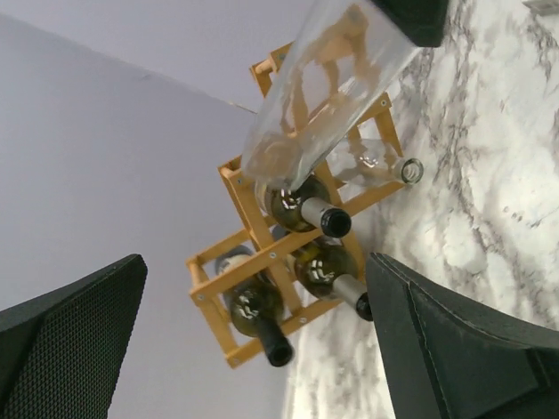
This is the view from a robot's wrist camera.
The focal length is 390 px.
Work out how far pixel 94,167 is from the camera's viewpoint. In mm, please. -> ~696 mm
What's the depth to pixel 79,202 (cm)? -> ~66.0 cm
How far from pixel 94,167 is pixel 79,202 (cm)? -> ~7.4 cm
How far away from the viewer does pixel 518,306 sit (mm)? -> ~341 mm
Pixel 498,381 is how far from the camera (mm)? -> ~66 mm
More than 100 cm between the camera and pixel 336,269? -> nope
